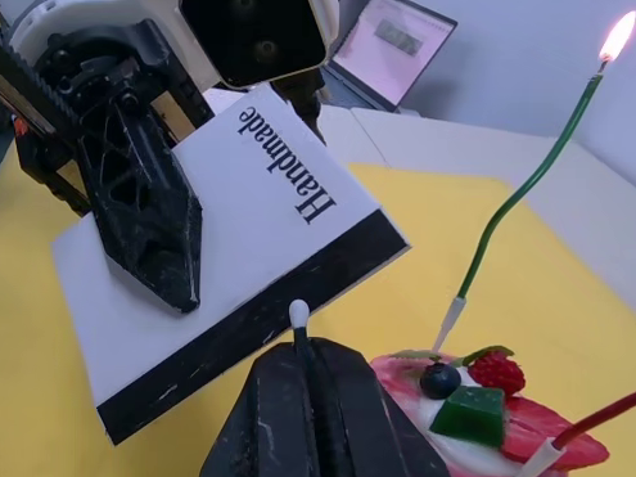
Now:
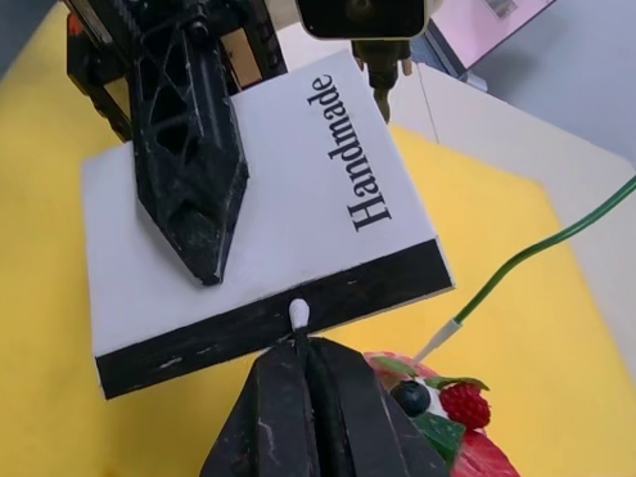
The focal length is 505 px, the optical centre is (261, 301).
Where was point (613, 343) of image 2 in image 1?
[619, 300]
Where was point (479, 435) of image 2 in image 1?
[519, 399]
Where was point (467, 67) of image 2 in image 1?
[396, 104]
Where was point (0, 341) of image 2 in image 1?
[25, 444]
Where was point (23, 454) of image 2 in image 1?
out of view
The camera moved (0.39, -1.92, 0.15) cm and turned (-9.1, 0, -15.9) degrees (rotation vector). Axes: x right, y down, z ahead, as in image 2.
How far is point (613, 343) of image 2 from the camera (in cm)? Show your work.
In image 1: (619, 300)
Lens distortion: too large to triangulate
Depth by eye ≈ 42.2 cm
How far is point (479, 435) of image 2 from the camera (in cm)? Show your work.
In image 1: (519, 399)
Lens distortion: small
With the camera's turn undone = (519, 399) rotated by (9.1, 0, 15.9) degrees = (487, 383)
Disparity in y = 383 - 435 = -52 px
Pixels from centre = 383 - 301 = 82 px
Depth = (focal length × move down - pixels from centre × move ahead) / disparity = (505 × (-1.92) - 82 × 0.15) / (-52) = (-969.6 - 12.3) / (-52) = -981.9 / (-52) = 18.9 cm
